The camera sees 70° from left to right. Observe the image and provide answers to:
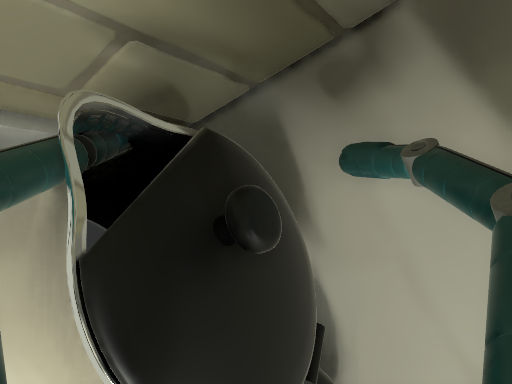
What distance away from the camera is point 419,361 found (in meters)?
0.191

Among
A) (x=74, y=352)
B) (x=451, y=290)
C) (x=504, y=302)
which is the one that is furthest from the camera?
(x=451, y=290)

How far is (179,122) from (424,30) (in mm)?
182

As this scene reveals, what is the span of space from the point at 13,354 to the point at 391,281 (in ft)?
0.569

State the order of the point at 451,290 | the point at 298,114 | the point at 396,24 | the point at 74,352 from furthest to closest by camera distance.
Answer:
the point at 298,114 > the point at 396,24 > the point at 451,290 > the point at 74,352

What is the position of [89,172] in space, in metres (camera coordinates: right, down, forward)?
(-0.083, -0.010, 0.182)

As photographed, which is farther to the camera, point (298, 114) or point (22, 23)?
point (298, 114)

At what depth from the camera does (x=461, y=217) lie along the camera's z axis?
182 millimetres

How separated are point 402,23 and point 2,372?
225mm

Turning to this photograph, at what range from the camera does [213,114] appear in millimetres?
294

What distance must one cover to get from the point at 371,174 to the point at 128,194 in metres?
0.147

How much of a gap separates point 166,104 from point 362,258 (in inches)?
6.53

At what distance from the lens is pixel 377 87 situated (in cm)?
21.1

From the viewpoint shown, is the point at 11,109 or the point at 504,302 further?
the point at 11,109

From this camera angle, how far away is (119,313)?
96 mm

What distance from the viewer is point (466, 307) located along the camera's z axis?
17.9cm

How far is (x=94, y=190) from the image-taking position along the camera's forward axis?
0.719 ft

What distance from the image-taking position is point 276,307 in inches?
5.58

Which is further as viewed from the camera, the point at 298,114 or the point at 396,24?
the point at 298,114

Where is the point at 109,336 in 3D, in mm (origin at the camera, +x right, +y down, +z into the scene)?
(-37, 37, 94)

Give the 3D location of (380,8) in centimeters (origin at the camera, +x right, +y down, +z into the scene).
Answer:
(6.9, -10.1, 20.3)

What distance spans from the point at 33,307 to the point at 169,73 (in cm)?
15.7

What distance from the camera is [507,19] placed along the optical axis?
0.173m
